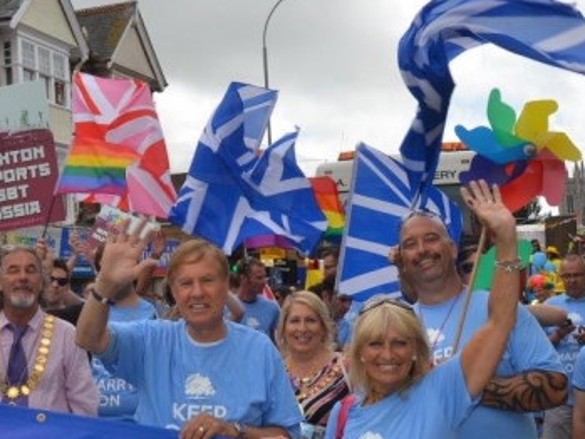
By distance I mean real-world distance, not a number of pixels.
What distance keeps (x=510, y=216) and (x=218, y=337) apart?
108 centimetres

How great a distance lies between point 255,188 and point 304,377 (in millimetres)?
2505

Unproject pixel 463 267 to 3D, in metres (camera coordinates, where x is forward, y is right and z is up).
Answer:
(7.58, 1.25, -0.35)

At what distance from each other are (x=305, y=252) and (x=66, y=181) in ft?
10.3

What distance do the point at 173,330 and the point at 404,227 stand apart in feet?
3.29

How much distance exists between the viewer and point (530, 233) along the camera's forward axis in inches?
743

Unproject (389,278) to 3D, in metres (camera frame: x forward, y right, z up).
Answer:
(6.60, 0.62, -0.39)

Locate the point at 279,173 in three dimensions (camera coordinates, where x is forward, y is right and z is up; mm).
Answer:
(7632, -109, 347)

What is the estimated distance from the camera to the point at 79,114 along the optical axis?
9.51m

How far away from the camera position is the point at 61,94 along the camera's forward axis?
2803cm

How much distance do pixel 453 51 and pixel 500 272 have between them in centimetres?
132

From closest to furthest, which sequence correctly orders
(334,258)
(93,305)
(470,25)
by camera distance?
(93,305), (470,25), (334,258)

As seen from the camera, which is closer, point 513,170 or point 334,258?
point 513,170

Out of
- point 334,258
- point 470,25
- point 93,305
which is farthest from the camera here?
point 334,258

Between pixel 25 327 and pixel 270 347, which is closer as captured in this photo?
pixel 270 347

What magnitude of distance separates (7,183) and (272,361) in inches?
221

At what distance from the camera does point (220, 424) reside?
128 inches

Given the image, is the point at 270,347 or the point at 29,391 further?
the point at 29,391

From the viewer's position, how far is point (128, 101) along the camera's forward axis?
31.5 ft

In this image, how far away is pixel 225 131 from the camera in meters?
6.97

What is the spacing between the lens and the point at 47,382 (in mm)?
4572

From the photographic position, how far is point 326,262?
1406cm

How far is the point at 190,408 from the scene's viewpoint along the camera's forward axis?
342 cm
